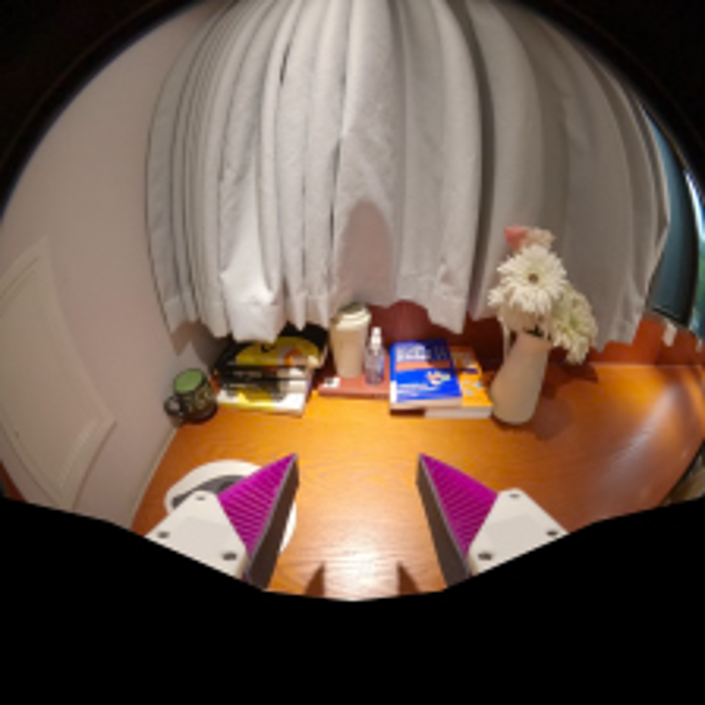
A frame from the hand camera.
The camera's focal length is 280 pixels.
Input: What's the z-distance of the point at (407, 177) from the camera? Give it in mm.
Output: 473 millimeters
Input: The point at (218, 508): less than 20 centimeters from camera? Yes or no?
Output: yes
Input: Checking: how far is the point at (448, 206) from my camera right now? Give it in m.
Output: 0.390 meters
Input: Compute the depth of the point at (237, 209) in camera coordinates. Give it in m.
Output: 0.383 meters
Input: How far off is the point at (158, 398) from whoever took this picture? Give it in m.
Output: 0.478 meters
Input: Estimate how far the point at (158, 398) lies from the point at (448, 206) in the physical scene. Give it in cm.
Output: 67.4 centimeters
